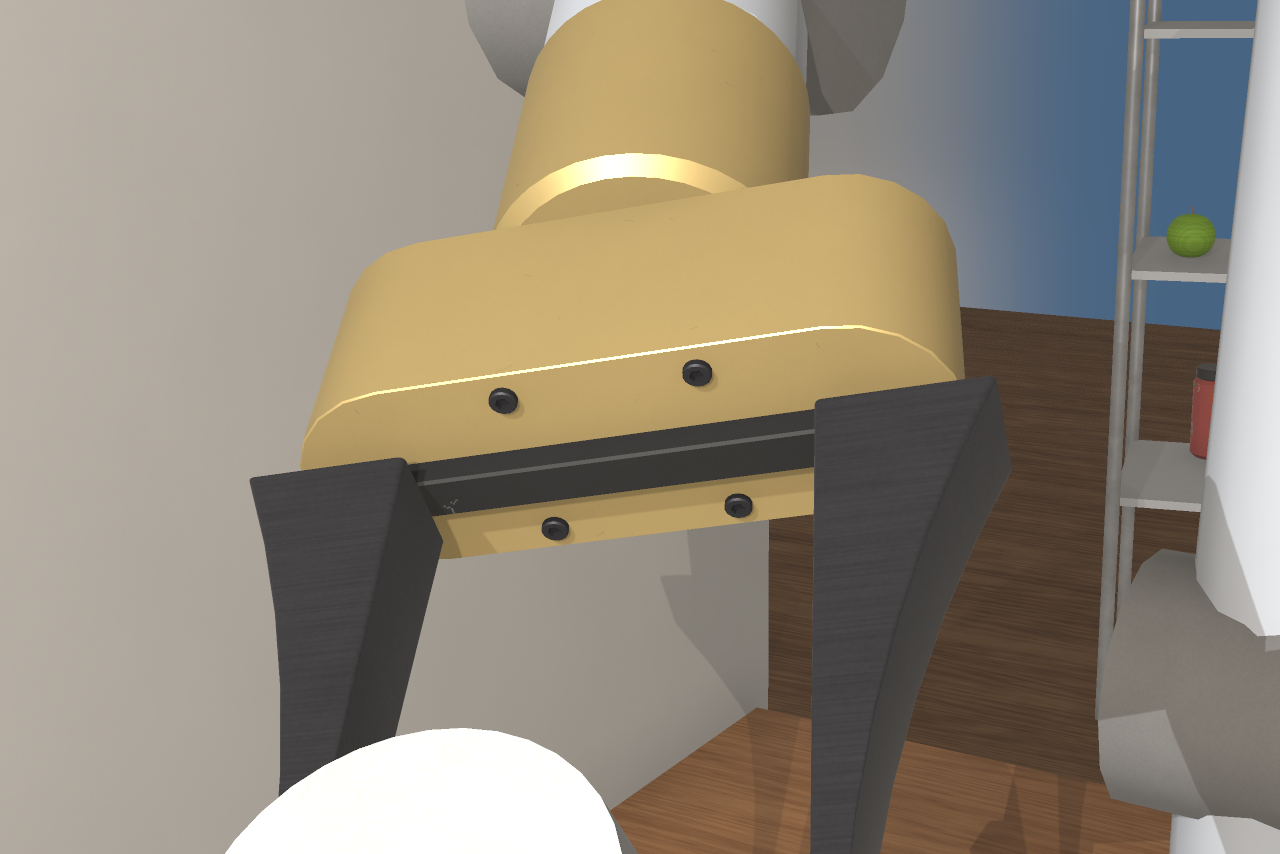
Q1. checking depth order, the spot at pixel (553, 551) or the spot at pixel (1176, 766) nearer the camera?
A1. The spot at pixel (1176, 766).

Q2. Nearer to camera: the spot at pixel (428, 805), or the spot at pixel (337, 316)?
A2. The spot at pixel (428, 805).

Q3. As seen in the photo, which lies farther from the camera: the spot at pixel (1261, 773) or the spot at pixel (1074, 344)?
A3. The spot at pixel (1074, 344).

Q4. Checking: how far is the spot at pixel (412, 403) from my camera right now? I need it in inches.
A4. Approx. 12.5 inches.

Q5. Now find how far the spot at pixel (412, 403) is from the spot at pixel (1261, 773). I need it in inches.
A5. Approx. 11.5 inches.

